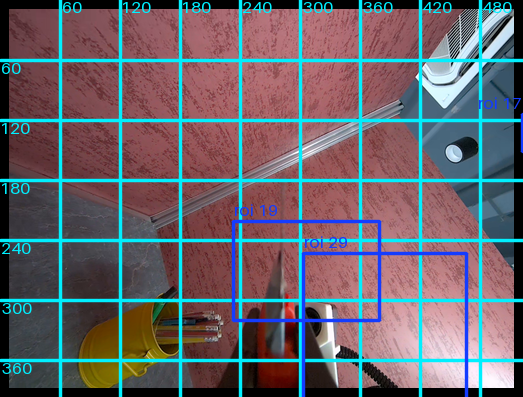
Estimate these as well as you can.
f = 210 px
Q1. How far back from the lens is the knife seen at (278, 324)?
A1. 6.5 centimeters

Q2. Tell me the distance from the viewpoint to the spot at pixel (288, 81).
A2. 44.6 centimeters

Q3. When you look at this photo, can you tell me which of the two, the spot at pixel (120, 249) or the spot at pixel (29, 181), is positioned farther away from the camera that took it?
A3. the spot at pixel (120, 249)

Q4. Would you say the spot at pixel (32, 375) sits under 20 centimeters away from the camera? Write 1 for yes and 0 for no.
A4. 0

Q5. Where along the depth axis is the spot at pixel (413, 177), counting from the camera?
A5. 68.1 centimeters

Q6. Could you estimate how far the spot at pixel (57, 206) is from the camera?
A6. 40.5 centimeters

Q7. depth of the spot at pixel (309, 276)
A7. 64.4 centimeters

